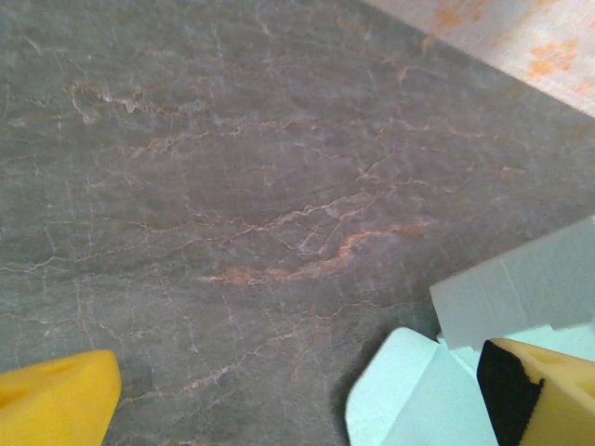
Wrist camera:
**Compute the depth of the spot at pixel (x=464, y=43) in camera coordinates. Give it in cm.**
The depth is 40.8 cm.

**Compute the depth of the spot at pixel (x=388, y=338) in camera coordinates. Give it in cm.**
The depth is 22.9 cm.

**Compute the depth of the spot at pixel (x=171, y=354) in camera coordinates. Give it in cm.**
The depth is 18.1 cm.

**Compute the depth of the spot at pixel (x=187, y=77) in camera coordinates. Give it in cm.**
The depth is 24.8 cm.

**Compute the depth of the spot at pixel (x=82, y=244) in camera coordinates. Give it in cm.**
The depth is 18.3 cm.

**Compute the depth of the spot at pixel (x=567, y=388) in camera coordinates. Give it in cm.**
The depth is 6.5 cm.

